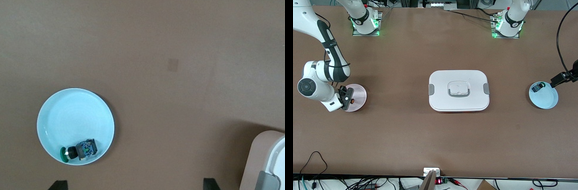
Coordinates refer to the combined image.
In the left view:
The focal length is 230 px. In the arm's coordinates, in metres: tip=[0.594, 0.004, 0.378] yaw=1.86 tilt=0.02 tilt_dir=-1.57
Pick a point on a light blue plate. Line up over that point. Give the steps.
Light blue plate: pixel (73, 113)
Spot straight below the gripper: (151, 110)
Error right in the picture ≈ -0.188 m
Error up in the picture ≈ -0.004 m
Picture right, in the arm's axes = (cos(yaw), sin(yaw)) = (cos(1.86), sin(1.86)) = (-0.285, 0.958)
Picture up, in the arm's axes = (-sin(yaw), cos(yaw)) = (-0.958, -0.285)
Move = error right * picture right + error up * picture up = -0.188 * (-0.285, 0.958) + (-0.004) * (-0.958, -0.285) = (0.057, -0.179) m
Goal = tip + move = (0.594, 0.004) + (0.057, -0.179) = (0.651, -0.175) m
Length of the move = sqrt(0.057^2 + (-0.179)^2) = 0.188 m
Lined up already (within 0.02 m)? 0.188 >= 0.02, so no
